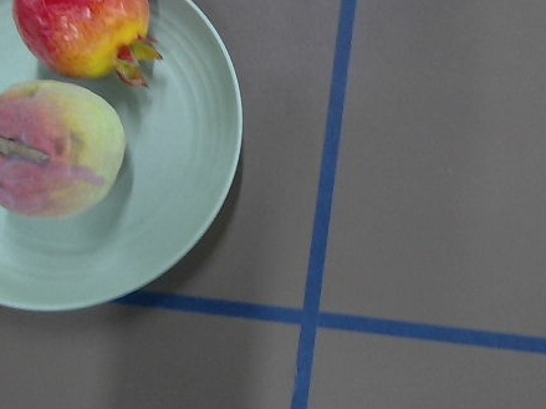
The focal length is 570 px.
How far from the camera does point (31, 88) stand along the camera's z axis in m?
0.312

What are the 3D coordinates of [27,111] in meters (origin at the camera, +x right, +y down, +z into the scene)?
(-0.133, -0.051, 0.309)

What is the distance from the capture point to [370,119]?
0.380 metres

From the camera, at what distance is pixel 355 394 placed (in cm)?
37.0

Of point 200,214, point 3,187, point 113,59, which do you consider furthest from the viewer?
point 200,214

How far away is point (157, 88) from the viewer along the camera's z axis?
379 mm

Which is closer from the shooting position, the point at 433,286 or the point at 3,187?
the point at 3,187

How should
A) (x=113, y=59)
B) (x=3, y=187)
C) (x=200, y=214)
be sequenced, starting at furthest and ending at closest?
1. (x=200, y=214)
2. (x=113, y=59)
3. (x=3, y=187)

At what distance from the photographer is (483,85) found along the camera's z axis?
0.380 metres

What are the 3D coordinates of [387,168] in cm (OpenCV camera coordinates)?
(7.6, -2.4, 37.8)

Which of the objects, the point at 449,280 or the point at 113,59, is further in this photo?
the point at 449,280

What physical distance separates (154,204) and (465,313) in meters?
0.212

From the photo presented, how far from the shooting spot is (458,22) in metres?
0.383

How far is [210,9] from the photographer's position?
0.387 metres

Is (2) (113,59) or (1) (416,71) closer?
(2) (113,59)

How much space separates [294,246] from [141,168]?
0.113 m

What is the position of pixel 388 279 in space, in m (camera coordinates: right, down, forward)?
(0.075, 0.048, 0.374)

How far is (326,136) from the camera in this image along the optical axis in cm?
38.0

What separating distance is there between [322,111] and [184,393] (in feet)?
0.669

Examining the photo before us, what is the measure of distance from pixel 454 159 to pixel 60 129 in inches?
9.63

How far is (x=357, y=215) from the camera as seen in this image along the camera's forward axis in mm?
377

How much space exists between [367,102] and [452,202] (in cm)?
8.6
